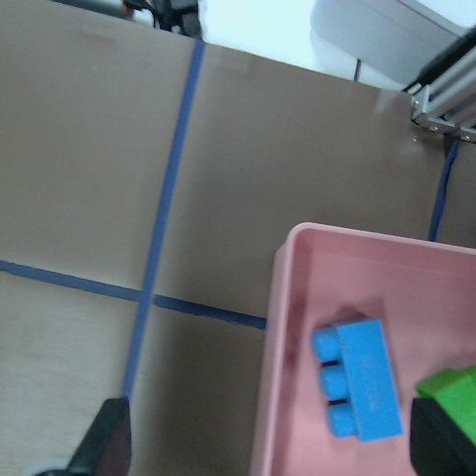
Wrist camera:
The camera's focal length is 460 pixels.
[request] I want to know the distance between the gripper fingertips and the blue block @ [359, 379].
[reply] From the end effector fingertips to the blue block @ [359, 379] it is 0.257 meters.
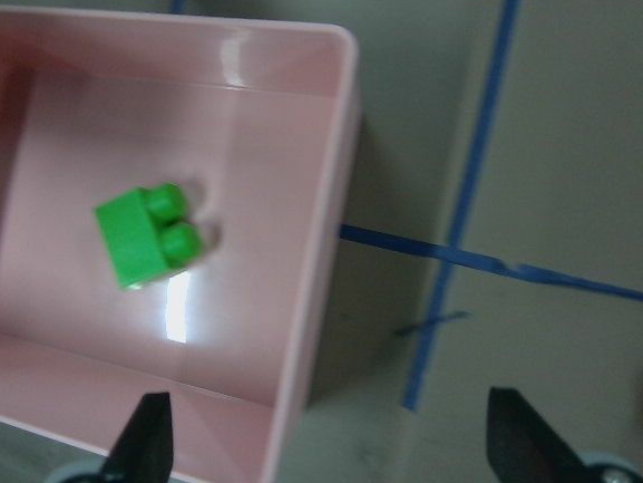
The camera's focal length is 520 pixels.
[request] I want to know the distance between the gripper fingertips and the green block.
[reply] From the end effector fingertips to the green block it is 0.221 meters.
